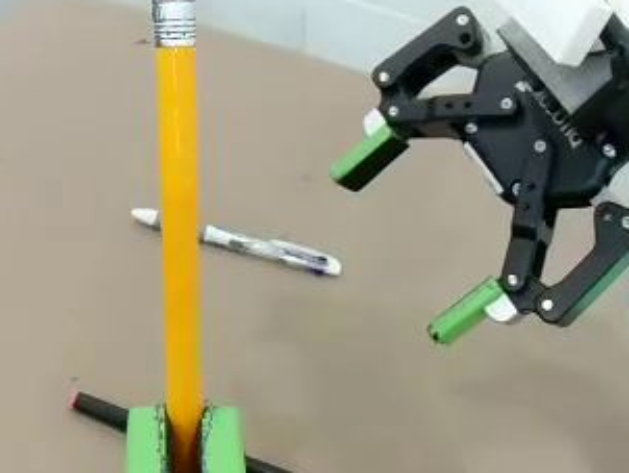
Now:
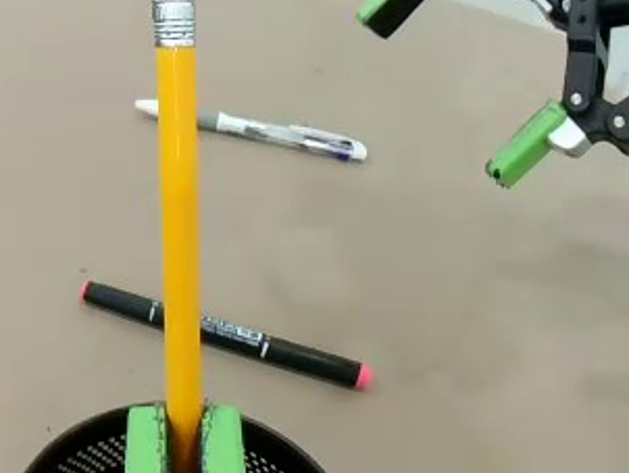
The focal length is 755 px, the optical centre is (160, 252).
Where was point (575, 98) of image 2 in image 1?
[511, 279]
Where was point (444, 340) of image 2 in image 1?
[390, 456]
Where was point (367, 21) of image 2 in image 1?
[340, 180]
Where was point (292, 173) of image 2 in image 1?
[270, 288]
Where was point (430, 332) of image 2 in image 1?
[378, 449]
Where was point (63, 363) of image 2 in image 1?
[52, 465]
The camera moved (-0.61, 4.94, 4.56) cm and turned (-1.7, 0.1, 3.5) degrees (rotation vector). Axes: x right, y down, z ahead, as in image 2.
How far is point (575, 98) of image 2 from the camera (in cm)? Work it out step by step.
Same point in image 1: (511, 279)
Lens distortion: too large to triangulate
Estimated depth ≈ 24.0 cm
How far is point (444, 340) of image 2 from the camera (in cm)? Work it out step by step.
Same point in image 1: (390, 456)
Lens distortion: too large to triangulate
Estimated depth ≈ 34.6 cm
